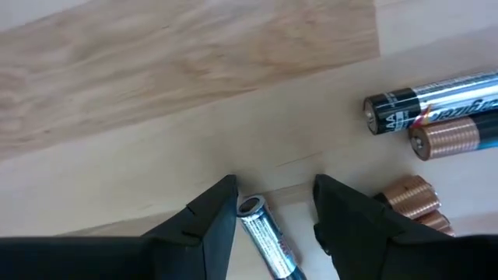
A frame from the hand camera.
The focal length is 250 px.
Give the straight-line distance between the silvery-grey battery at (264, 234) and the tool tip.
20 mm

